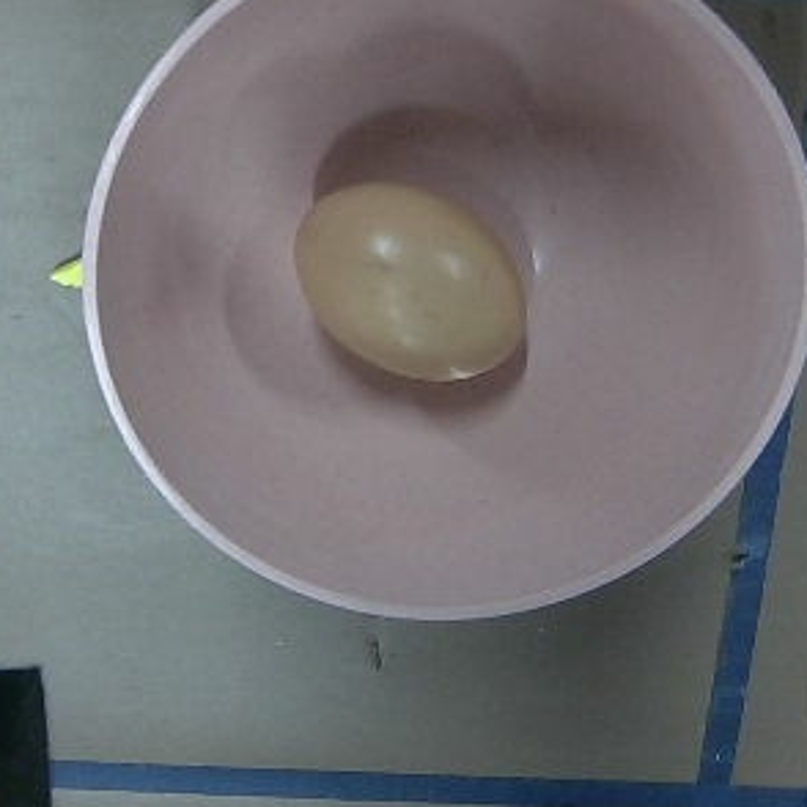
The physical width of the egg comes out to six centimetres.
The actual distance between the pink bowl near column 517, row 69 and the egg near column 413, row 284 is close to six centimetres.
